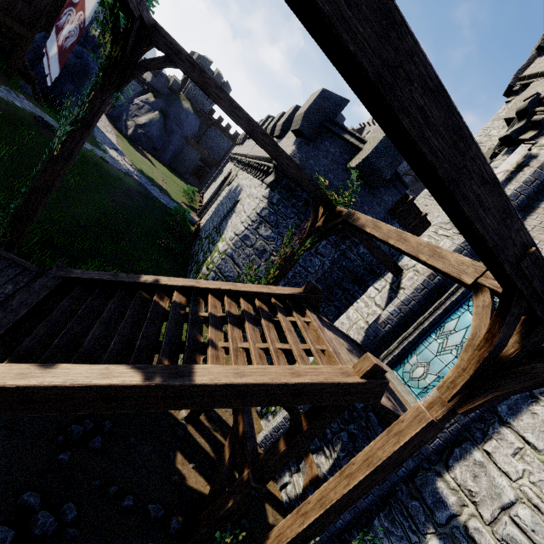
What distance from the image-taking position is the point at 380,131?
10.5 meters

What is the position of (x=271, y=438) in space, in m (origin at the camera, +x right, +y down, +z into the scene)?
(-0.01, 5.59, 9.15)

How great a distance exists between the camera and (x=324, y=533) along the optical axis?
20.8 ft

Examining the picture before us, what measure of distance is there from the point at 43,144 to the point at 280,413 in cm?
1626

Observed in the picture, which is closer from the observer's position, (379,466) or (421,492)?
(379,466)

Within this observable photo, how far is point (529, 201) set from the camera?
24.3 feet

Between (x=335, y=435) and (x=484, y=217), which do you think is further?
(x=335, y=435)

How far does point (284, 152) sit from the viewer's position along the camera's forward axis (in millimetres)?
7105

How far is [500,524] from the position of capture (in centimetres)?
472

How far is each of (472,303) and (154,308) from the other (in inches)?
312

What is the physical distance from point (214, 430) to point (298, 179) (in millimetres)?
8079

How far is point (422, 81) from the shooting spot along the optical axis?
167cm

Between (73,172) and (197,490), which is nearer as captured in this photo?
(197,490)

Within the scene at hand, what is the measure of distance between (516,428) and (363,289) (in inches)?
347

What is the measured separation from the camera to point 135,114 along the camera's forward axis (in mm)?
42250

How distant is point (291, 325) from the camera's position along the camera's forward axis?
6.36 metres

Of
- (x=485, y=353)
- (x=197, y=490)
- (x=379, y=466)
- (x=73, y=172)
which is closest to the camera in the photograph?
(x=485, y=353)

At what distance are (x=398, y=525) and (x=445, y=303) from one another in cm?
532

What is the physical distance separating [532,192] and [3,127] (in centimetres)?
1839

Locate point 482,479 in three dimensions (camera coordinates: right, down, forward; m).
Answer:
(4.01, 3.96, 5.18)

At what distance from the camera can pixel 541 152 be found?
7973 mm

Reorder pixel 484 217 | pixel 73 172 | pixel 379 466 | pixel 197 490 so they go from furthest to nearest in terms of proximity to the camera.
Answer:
1. pixel 73 172
2. pixel 197 490
3. pixel 379 466
4. pixel 484 217

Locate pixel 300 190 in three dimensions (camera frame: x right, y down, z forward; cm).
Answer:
(129, -369, 1237)
